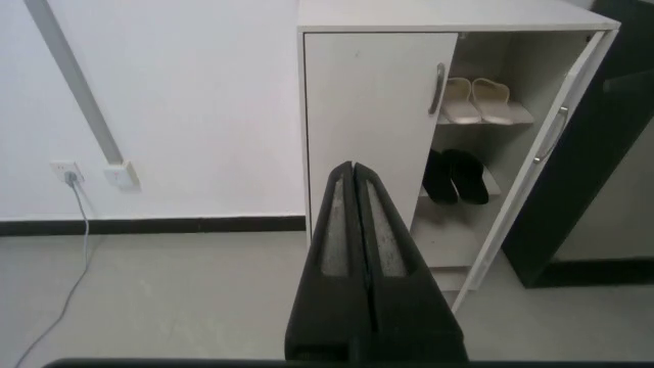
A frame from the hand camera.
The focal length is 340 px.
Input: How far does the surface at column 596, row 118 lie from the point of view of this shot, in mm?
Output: 636
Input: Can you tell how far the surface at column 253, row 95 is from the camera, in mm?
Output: 735
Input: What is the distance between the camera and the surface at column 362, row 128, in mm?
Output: 522
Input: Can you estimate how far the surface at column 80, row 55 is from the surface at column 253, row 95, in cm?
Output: 34.3
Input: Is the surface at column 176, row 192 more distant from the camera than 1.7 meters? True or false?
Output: False
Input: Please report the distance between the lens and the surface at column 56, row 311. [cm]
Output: 83.4
